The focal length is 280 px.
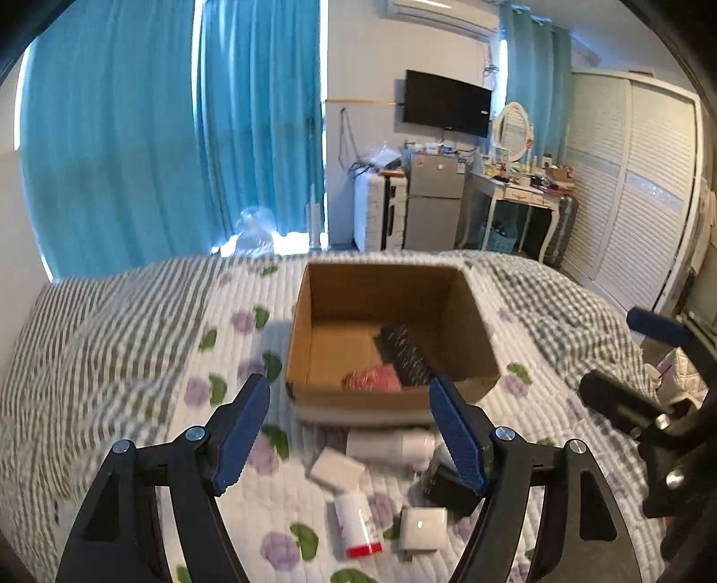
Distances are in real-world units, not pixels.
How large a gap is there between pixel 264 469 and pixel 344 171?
2047mm

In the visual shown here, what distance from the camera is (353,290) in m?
0.40

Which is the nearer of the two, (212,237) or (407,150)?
(407,150)

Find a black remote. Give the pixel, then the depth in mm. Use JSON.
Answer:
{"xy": [406, 354], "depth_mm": 374}

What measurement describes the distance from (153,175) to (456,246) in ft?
7.47

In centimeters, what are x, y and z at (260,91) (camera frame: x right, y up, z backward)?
(-64.8, 158.0, -148.9)

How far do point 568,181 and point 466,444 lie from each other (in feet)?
8.49

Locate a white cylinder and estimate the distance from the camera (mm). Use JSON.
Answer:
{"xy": [390, 444], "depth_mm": 273}

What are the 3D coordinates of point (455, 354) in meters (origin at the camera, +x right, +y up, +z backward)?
(0.151, -0.067, -0.366)

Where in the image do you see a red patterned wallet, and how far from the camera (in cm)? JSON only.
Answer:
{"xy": [372, 377], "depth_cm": 35.4}

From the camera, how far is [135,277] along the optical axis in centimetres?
48.0

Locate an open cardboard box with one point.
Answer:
(309, 310)

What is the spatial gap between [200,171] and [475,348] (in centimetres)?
212.6

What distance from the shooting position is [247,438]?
0.08 m

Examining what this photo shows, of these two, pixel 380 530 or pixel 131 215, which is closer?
pixel 380 530

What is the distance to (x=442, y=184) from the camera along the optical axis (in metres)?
1.64

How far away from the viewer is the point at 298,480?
26.1cm

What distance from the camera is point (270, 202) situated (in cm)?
203.8

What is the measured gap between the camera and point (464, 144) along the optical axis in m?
1.77

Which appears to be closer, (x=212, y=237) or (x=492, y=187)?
(x=492, y=187)

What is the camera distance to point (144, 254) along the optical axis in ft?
3.48
